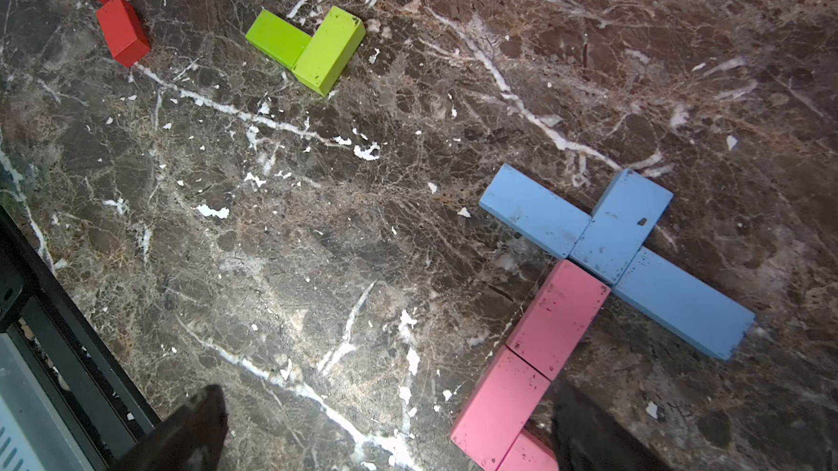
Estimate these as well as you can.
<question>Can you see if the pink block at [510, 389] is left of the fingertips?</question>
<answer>No</answer>
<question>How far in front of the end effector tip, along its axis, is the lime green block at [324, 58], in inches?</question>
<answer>Looking down the gripper's axis, the fingertips are behind the lime green block at [324, 58] by 8 in.</answer>
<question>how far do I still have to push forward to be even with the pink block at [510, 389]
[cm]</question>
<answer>In the gripper's forward direction, the gap from the tips to the pink block at [510, 389] measures 6 cm.</answer>
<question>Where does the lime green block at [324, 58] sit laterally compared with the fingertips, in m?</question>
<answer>Relative to the jaws, the side-to-side position of the lime green block at [324, 58] is 0.05 m to the left.</answer>
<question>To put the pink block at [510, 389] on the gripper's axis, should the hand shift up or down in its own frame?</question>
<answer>In gripper coordinates, the vertical direction toward the pink block at [510, 389] is down.</answer>
